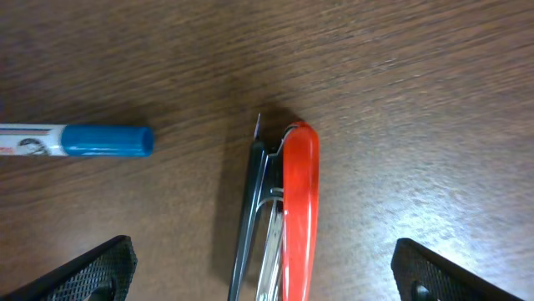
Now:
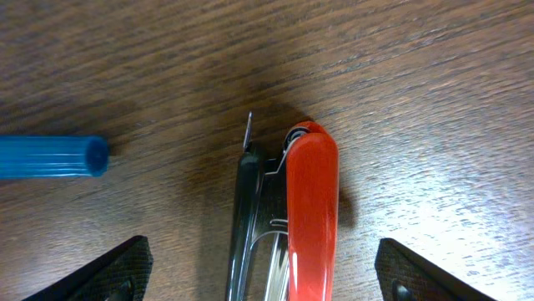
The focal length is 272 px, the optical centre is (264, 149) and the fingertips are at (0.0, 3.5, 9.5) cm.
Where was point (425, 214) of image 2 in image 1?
[387, 195]
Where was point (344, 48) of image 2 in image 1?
[325, 70]
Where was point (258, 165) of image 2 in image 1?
[264, 149]
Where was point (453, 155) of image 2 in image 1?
[406, 151]
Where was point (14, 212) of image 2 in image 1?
[78, 185]
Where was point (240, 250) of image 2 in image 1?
[247, 216]
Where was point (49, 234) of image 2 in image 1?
[102, 203]
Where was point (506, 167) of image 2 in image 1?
[443, 160]
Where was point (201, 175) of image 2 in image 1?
[220, 160]
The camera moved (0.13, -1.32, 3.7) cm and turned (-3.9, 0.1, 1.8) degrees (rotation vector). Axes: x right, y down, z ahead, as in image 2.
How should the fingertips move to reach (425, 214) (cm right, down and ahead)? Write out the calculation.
In image 1: (387, 195)
Lens distortion: small
Corrected for the turn = (387, 195) rotated by (3.9, -0.1, -1.8) degrees = (386, 172)
Shift in y = 172 - 214 = -42 px
Pixels from centre = 172 - 149 = 23 px
Depth = (focal length * move down - pixels from centre * move ahead) / shift = (272 * (-1.32) - 23 * 3.7) / (-42) = (-359.04 - 85.1) / (-42) = -444.14 / (-42) = 10.6 cm
Right of the camera = (x - centre x) * depth / focal length = (425 - 264) * 10.6 / 272 = 6.3 cm
Down from the camera = (y - centre y) * depth / focal length = (214 - 149) * 10.6 / 272 = 2.5 cm
From the fingertips = (right, down, depth) - fingertips = (6.3, 2.5, 10.6) - (0.0, 3.5, 9.5) = (6.3, -1.0, 1.1) cm
Would the fingertips close on that exact spot? no
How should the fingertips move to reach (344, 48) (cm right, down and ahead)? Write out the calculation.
In image 1: (325, 70)
Lens distortion: small
Corrected for the turn = (325, 70) rotated by (3.9, -0.1, -1.8) degrees = (323, 48)
Shift in x = 323 - 344 = -21 px
Pixels from centre = 323 - 264 = 59 px
Depth = (focal length * move right - pixels from centre * move ahead) / shift = (272 * 0.13 - 59 * 3.7) / (-21) = (35.36 - 218.3) / (-21) = -182.94 / (-21) = 8.7 cm
Right of the camera = (x - centre x) * depth / focal length = (344 - 264) * 8.7 / 272 = 2.6 cm
Down from the camera = (y - centre y) * depth / focal length = (48 - 149) * 8.7 / 272 = -3.2 cm
From the fingertips = (right, down, depth) - fingertips = (2.6, -3.2, 8.7) - (0.0, 3.5, 9.5) = (2.6, -6.7, -0.8) cm
Would the fingertips close on that exact spot? no
